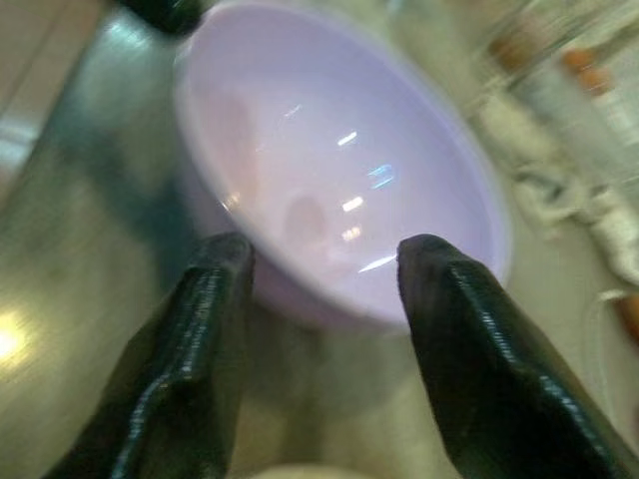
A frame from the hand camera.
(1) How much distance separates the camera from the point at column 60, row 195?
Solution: 0.161 m.
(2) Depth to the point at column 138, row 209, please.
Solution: 0.176 m.
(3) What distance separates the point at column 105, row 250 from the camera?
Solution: 0.159 m.
